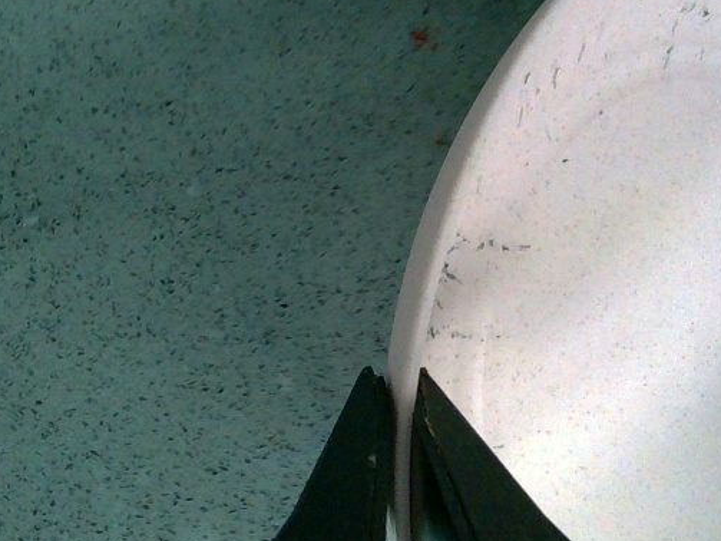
**Question:** Is the pink plate @ x=611, y=290 more remote from the camera than the point at x=177, y=511? (yes/no)
**Answer:** No

**Question:** Tell me the distance from the viewpoint to the point at x=492, y=270. Give it in cm. Leave out the unit.
**Answer:** 11.7

**Question:** Estimate, in the real 3D scene, the distance from the pink plate @ x=611, y=290 to the point at x=273, y=53. Give it in cm. Leave out the unit.
**Answer:** 15.5

**Question:** Determine whether the point at x=224, y=114 is located at a distance greater than 10cm from the camera. (yes/no)
**Answer:** Yes

**Question:** Which sits closer to the camera, the point at x=93, y=322 or the point at x=437, y=330, in this frame?
**Answer:** point at x=437, y=330

**Question:** How long would a straight line from the point at x=492, y=270 to the point at x=177, y=511 be, in cm? Leave out the unit.
**Answer:** 16.9

